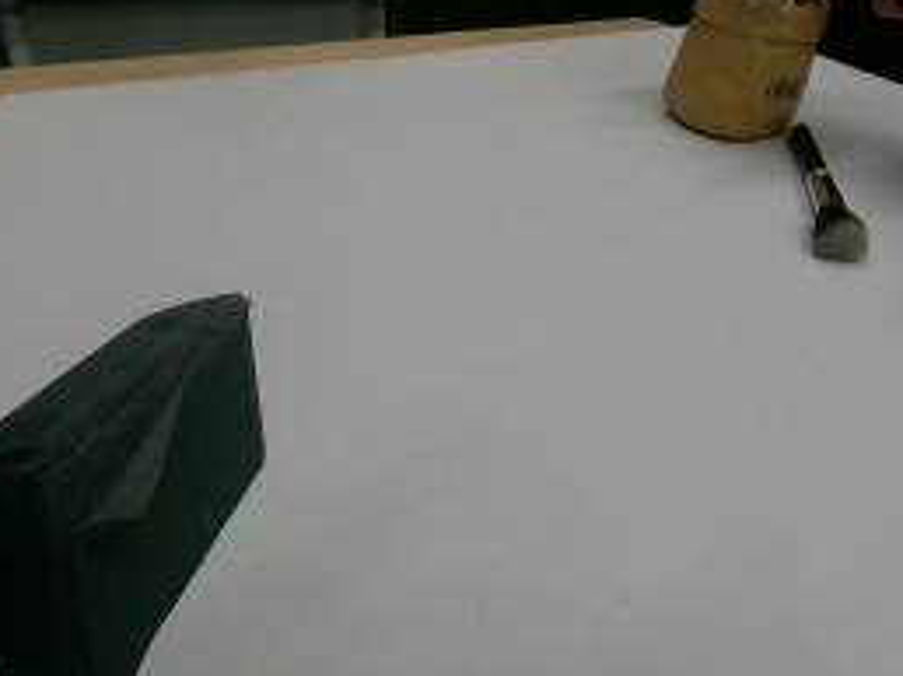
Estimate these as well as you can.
- If a spotlight crossed the photo starting at the right edge, would it light the tan cup before or after lighting the centre?
- before
- Which way should the camera pan to bring the tan cup to the centre of the view, right or left?
- right
